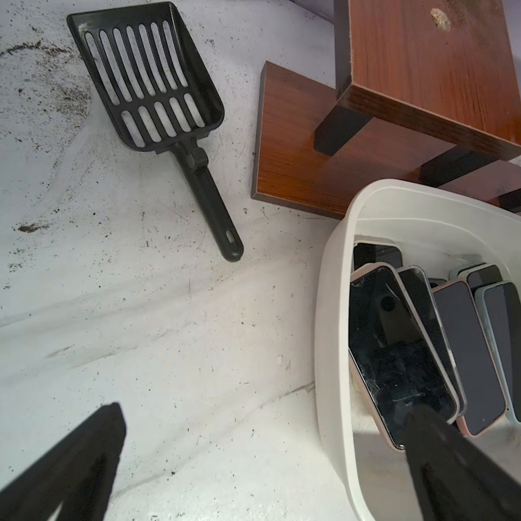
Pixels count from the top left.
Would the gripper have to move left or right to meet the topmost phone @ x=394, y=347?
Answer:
Right.
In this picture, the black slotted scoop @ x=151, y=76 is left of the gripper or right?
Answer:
For the black slotted scoop @ x=151, y=76, it's left.
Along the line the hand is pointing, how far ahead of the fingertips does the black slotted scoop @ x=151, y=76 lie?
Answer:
Roughly 25.8 centimetres ahead of the tips.
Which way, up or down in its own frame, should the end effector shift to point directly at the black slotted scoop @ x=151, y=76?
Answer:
Shift up.
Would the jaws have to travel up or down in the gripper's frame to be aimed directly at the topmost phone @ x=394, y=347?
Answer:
The gripper should go down.
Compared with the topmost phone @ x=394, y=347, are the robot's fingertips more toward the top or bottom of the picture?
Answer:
The robot's fingertips are nearer the bottom of the picture than the topmost phone @ x=394, y=347.
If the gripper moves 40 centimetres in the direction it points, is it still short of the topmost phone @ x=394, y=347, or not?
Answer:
no
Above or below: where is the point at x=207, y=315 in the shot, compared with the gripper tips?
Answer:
The point at x=207, y=315 appears above the gripper tips in the shot.
